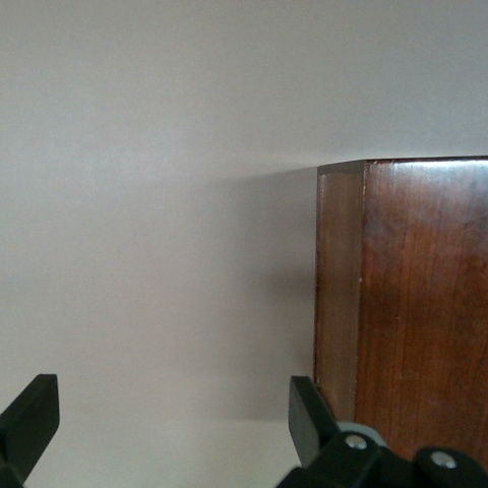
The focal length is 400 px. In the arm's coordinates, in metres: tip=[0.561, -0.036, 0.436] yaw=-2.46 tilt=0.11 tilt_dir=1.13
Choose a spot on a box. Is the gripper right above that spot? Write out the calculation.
Box: pixel (438, 305)
Going straight down, the gripper lands at: (219, 250)
Offset right in the image ≈ 0.219 m
Offset up in the image ≈ -0.024 m
Image right, in the arm's axes = (cos(yaw), sin(yaw)) = (cos(-2.46), sin(-2.46)) = (-0.777, -0.630)
Image up, in the arm's axes = (-sin(yaw), cos(yaw)) = (0.630, -0.777)
Move = offset right · image right + offset up · image up = 0.219 · (-0.777, -0.630) + (-0.024) · (0.630, -0.777) = (-0.185, -0.119) m
Goal = tip + move = (0.561, -0.036) + (-0.185, -0.119) = (0.376, -0.155) m
Distance to move = √((-0.185)² + (-0.119)²) = 0.220 m
Lined up (within 0.02 m)? 0.220 ≥ 0.02, so no
